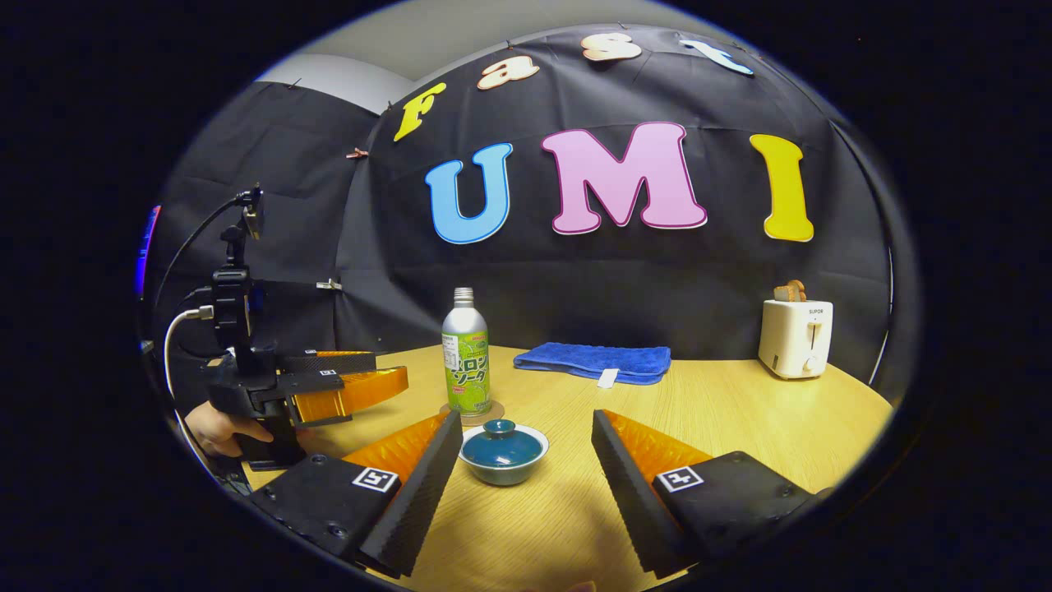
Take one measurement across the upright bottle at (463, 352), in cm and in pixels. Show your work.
Physical size ≈ 6.5 cm
Edges: (443, 353), (489, 351)
Size in pixels = √((489 - 443)² + (353 - 351)²) = 46 px
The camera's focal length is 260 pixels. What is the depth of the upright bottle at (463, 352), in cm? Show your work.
Distance from the camera = focal length · physical size / size in pixels = 260 · 6.5 / 46 = 36.7 cm
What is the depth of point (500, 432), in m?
0.197
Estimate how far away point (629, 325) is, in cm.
64.4
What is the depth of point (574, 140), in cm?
57.6
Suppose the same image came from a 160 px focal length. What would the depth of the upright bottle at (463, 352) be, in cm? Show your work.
Distance from the camera = focal length · physical size / size in pixels = 160 · 6.5 / 46 = 22.6 cm
